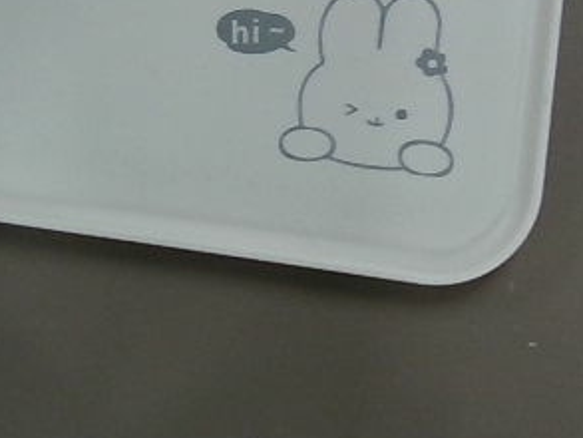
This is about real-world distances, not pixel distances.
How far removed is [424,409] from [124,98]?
0.150m

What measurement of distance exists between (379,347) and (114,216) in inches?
4.05

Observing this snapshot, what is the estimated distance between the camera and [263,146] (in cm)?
32.2

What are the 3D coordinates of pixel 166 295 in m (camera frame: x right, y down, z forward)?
(-0.044, 0.027, 0.325)

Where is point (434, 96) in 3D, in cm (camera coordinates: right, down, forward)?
(4.9, -4.2, 31.3)

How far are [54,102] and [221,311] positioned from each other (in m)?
0.098

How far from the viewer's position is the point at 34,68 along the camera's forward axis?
1.106ft

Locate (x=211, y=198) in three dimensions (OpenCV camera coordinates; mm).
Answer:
(-28, -7, 324)

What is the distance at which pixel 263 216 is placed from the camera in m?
0.320

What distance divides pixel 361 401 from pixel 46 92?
157 millimetres

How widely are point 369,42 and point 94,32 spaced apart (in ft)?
0.331

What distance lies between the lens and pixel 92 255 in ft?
1.084

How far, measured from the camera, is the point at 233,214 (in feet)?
1.057

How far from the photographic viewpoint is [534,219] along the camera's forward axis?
0.298m

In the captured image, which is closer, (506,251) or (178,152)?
(506,251)

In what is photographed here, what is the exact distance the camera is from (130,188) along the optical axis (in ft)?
1.078

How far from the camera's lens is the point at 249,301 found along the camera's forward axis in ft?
1.051

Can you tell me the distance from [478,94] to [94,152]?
0.451 ft

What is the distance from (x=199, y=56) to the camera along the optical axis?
32.7cm

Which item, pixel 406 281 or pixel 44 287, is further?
pixel 44 287

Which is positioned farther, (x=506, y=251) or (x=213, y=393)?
(x=213, y=393)
